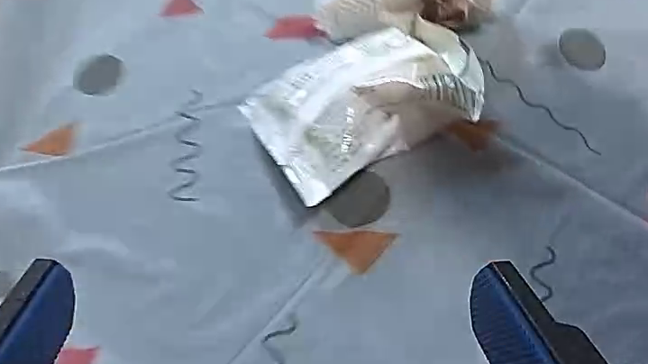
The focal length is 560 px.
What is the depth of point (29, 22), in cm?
34.4
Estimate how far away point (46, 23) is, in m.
0.348
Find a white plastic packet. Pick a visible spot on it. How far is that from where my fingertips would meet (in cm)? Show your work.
Where the fingertips would meet: pixel (269, 253), depth ~ 13.1 cm
White plastic packet: pixel (377, 95), depth ~ 25.1 cm
Forward = object depth - fingertip depth = 25.1 - 13.1 = 12.0 cm
Right of the fingertips ~ 4.9 cm
Down from the fingertips ~ -4.1 cm
Distance = sqrt(forward**2 + right**2 + down**2) = sqrt(12.0**2 + 4.9**2 + (-4.1)**2) = 13.6 cm
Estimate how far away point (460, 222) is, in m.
0.241
